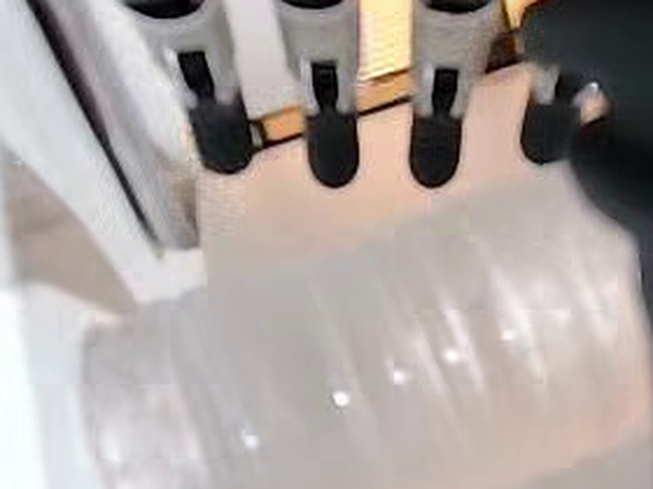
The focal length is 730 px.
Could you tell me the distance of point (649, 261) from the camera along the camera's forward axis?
0.195 feet

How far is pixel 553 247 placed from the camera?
5.85 inches

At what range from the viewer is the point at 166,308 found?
0.550ft

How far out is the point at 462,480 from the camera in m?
0.143

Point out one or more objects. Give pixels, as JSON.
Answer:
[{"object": "bottle", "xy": [374, 394]}]

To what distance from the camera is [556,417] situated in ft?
0.468

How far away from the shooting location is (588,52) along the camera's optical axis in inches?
2.31

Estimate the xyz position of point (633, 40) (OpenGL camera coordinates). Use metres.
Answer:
(0.022, 0.015, -0.055)

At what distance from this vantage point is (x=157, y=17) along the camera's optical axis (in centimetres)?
13.6

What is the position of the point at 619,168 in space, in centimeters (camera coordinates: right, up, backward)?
(2.4, 0.6, -6.0)

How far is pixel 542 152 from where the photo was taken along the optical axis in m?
0.165
